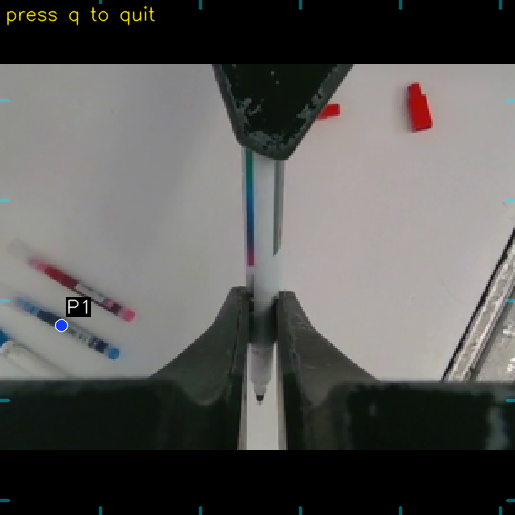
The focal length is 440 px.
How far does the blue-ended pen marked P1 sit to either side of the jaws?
Left: 18.1 centimetres.
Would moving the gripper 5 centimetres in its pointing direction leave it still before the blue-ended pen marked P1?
Yes.
